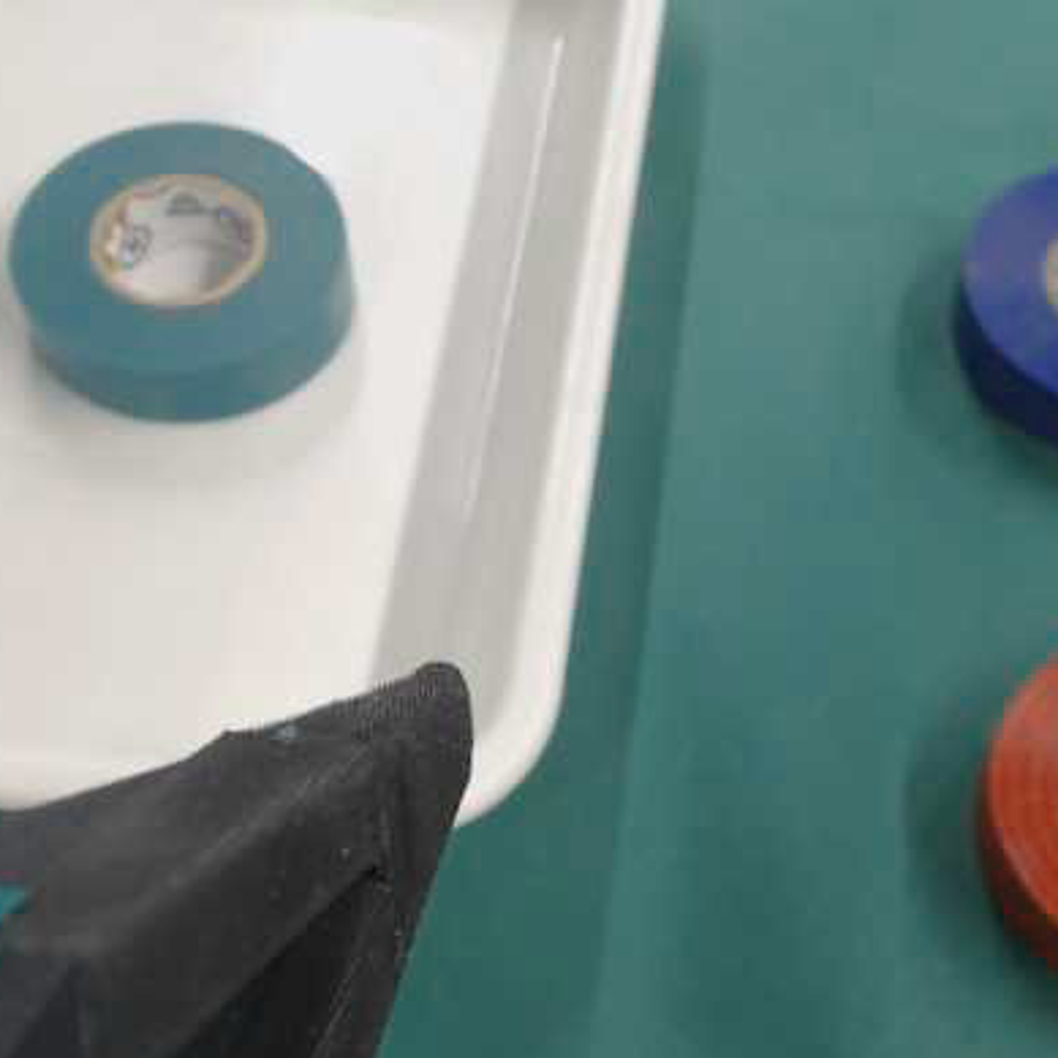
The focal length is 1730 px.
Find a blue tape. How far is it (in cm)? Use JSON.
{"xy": [202, 360], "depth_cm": 35.8}
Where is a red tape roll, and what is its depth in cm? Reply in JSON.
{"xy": [1048, 871], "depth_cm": 32.5}
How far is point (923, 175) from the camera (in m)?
0.435
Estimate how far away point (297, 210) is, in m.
0.378
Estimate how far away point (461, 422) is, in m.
0.380
